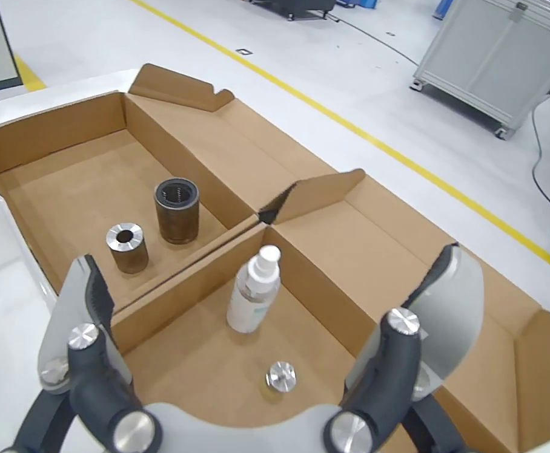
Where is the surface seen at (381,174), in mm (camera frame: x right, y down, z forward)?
(573, -288, 1650)

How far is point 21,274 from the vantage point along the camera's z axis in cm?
29.9

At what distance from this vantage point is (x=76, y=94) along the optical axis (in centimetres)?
51.9

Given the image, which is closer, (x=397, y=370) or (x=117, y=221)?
(x=397, y=370)

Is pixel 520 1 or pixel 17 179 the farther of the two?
pixel 520 1

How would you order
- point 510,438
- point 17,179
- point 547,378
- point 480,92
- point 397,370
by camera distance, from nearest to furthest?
1. point 397,370
2. point 510,438
3. point 547,378
4. point 17,179
5. point 480,92

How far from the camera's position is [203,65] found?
2.026 m

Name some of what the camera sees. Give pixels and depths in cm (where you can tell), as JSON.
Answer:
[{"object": "small silver disc", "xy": [281, 378], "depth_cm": 25.3}, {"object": "white spray bottle", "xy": [253, 294], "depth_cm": 24.7}, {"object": "shorter steel ring", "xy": [126, 246]}, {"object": "dark cylindrical sleeve", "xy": [175, 209], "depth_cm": 31.5}]

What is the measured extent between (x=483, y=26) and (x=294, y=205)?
112.33 inches

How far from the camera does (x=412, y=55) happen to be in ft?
11.277

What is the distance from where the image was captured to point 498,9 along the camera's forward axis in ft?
6.906

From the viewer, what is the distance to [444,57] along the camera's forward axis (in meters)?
2.463

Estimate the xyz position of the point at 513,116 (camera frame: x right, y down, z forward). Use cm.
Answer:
(185.8, -86.3, 230.3)

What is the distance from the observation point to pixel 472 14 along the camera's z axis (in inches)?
87.17

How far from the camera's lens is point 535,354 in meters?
0.338

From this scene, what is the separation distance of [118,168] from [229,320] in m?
0.292

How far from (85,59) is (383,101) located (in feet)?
7.036

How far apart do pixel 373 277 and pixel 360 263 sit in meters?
0.022
